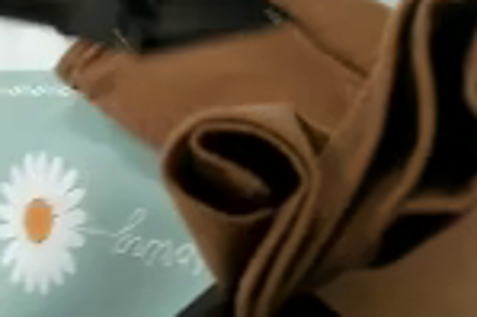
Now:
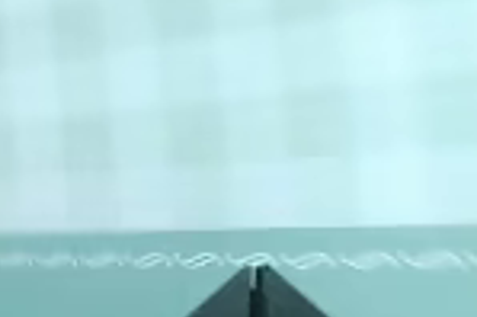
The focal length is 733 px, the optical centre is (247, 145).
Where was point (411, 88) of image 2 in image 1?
out of view
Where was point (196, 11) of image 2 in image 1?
out of view
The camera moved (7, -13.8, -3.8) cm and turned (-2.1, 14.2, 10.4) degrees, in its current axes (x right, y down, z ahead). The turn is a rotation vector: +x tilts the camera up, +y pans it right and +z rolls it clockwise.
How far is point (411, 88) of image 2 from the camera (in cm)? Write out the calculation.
In image 1: out of view, so can't triangulate
Estimated depth ≈ 41.6 cm
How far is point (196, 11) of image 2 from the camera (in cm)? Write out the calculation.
In image 1: out of view, so can't triangulate
Estimated depth ≈ 46.5 cm
